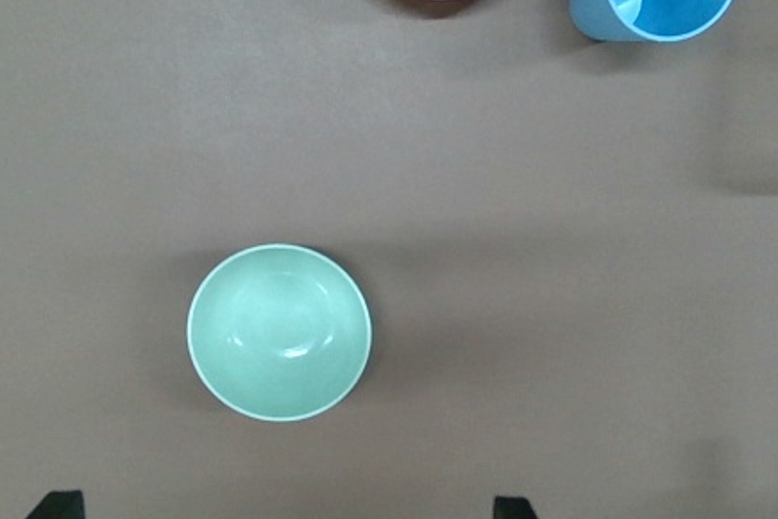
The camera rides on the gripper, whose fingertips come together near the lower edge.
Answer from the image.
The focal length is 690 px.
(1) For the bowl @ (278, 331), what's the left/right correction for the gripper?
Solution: left by 3.5 centimetres
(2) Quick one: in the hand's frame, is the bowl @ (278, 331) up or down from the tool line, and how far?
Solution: down by 4.3 centimetres
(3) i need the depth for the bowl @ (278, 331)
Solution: roughly 55.2 centimetres
